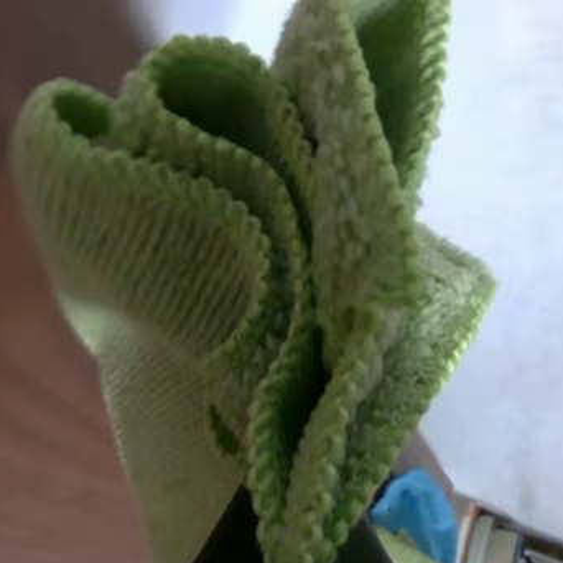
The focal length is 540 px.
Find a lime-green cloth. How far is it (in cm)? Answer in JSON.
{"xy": [269, 302], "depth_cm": 8.8}
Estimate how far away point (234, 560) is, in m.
0.060
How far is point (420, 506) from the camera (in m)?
0.639
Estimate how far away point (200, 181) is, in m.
0.086
